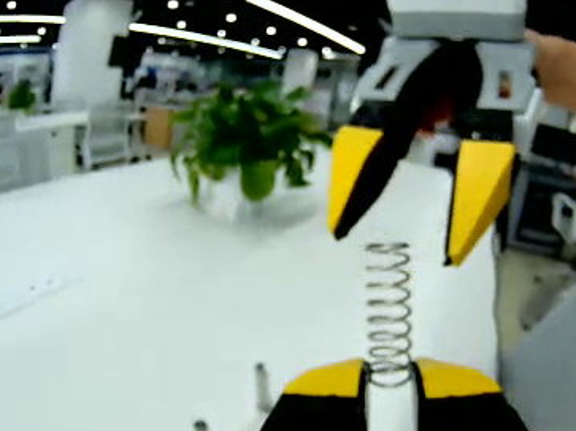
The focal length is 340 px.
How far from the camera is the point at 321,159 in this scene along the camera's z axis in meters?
1.544

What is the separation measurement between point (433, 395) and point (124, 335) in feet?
1.269

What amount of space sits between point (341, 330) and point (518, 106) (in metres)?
0.357

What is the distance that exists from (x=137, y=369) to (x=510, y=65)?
411 mm

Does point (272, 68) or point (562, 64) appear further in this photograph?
point (272, 68)

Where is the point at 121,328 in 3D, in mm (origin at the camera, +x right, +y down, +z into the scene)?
(-218, 138, 371)

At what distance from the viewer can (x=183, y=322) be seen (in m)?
0.402

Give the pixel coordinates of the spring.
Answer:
(387, 305)

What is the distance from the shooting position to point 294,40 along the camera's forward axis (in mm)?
5523

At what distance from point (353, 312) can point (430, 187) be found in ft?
3.005

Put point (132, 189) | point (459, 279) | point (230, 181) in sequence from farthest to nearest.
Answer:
point (132, 189), point (230, 181), point (459, 279)

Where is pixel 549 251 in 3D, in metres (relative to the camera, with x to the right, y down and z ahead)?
(2.102, 0.324, 2.136)

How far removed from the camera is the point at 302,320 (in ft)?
1.396

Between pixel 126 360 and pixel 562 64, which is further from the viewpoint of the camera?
pixel 126 360

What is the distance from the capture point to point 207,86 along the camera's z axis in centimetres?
559.6

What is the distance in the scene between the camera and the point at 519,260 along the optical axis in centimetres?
212.9

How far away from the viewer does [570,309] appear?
0.852 ft

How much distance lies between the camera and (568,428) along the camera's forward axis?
174 millimetres
